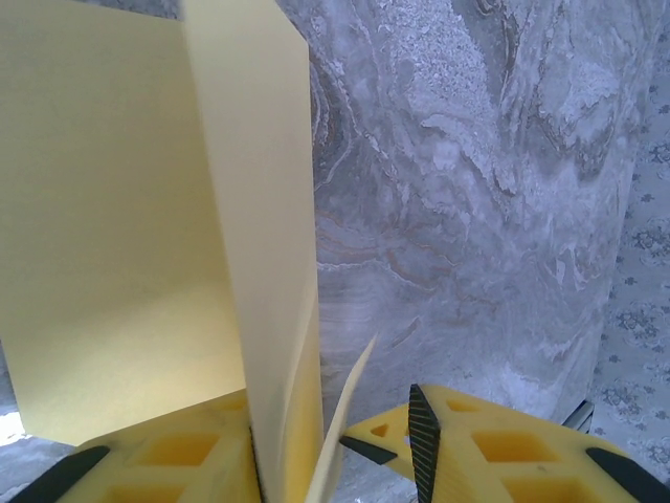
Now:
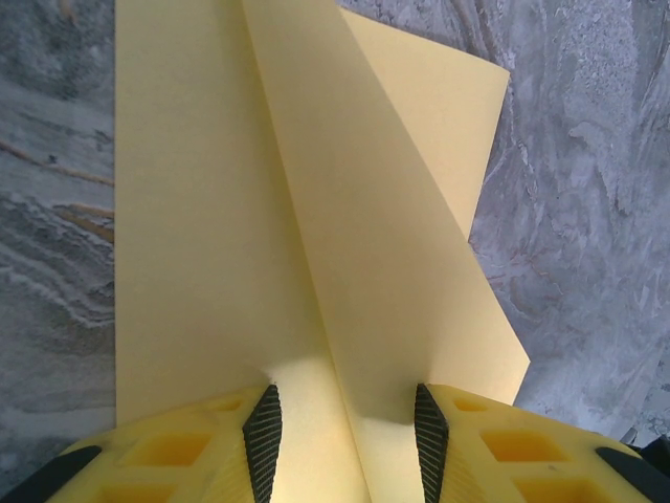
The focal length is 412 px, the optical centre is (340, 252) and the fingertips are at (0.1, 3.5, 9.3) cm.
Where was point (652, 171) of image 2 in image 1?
[533, 154]
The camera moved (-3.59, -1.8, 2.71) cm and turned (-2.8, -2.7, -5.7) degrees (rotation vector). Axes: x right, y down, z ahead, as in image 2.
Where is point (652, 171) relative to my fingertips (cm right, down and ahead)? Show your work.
Match in image 1: (533, 154)
Lens distortion: small
With the camera's turn undone = (533, 154) rotated by (2.8, 2.7, 5.7) degrees = (570, 151)
Parallax in x = 570 − 652 = -82 px
Pixels from centre = 570 − 340 = 230 px
Depth = (focal length × move right − pixels from centre × move ahead) ÷ parallax = (412 × (-3.59) − 230 × 2.71) ÷ (-82) = (-1479.08 − 623.3) ÷ (-82) = -2102.38 ÷ (-82) = 25.6 cm
Right of the camera ≈ 19.7 cm
Down from the camera ≈ -5.1 cm
Offset = (right, down, depth) − fingertips = (19.7, -5.1, 25.6) − (0.1, 3.5, 9.3) = (19.6, -8.6, 16.3) cm
Is that point where the fingertips would close? no
